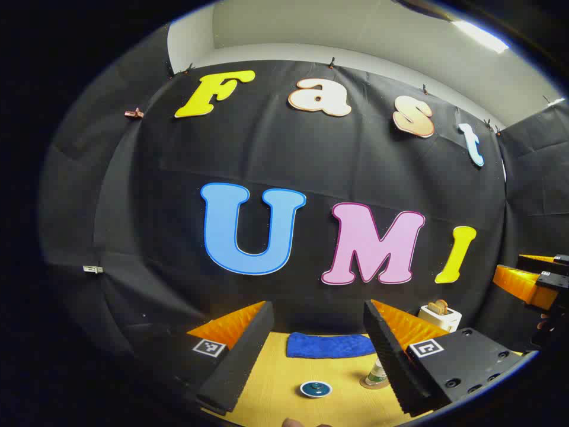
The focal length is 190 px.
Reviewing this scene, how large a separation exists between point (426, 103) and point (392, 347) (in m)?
1.015

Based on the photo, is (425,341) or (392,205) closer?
(425,341)

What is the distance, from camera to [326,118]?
58.2 centimetres

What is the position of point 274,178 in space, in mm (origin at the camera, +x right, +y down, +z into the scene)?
(-34, -123, 580)

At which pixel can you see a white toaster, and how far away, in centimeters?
(440, 321), 37.9 centimeters

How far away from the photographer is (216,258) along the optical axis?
556mm

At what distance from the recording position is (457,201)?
1.646 ft

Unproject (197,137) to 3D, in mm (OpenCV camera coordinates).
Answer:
(-336, -315, 601)

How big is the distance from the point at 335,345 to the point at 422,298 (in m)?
0.405

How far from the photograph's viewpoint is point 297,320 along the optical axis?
0.588 m

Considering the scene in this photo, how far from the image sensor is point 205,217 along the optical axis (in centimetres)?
55.8

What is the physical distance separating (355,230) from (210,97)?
85.5 centimetres

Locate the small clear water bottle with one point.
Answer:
[376,372]

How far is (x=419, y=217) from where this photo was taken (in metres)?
0.524

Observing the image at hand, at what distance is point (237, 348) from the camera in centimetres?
7.6

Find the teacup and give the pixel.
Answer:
[315,389]

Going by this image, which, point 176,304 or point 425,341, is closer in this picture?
point 425,341

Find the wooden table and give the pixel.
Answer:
(278, 379)

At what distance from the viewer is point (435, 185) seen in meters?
0.520

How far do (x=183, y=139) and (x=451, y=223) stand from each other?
109.4cm

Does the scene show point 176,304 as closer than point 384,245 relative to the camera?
No

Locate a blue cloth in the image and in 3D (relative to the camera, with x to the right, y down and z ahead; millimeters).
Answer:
[329,345], at (142, 562, 527)
